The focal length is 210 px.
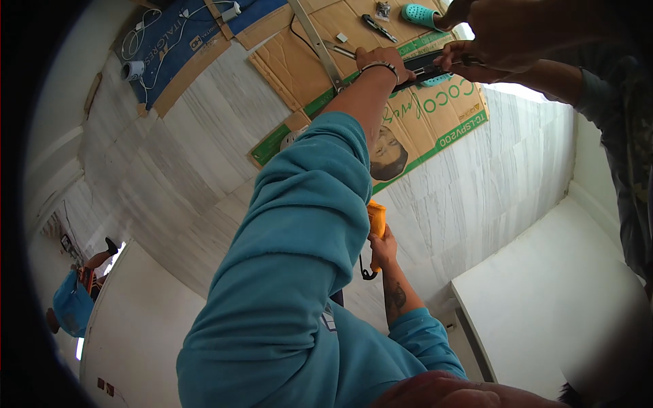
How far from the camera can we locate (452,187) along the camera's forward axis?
3.728ft

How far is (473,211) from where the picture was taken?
4.175 feet

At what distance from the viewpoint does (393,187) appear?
3.560 feet

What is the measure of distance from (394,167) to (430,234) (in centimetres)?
60.3

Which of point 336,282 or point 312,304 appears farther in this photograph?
point 336,282

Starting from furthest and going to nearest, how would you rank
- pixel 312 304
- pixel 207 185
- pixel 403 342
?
pixel 207 185
pixel 403 342
pixel 312 304

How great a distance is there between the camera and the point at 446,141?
3.111ft

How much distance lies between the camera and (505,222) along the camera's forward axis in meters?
1.41

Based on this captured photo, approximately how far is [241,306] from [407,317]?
0.37 meters

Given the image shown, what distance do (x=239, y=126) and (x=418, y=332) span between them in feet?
3.14

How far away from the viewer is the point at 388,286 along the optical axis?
0.46 meters

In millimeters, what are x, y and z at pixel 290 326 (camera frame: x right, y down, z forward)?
(-35, 81, 114)

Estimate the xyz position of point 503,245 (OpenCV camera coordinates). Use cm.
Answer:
(156.4, 44.6, 161.3)

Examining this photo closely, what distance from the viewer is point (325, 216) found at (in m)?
0.15

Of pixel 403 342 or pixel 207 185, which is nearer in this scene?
pixel 403 342

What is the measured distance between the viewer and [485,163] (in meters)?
1.07

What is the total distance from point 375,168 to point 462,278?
1445 mm

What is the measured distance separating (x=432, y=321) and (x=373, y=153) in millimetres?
763

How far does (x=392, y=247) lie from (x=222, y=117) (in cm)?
86.5

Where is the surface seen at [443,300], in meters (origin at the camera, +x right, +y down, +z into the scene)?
(1.096, 1.115, 1.967)

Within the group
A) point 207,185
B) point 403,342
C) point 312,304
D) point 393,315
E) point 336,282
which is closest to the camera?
point 312,304

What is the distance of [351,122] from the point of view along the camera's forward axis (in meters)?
0.19
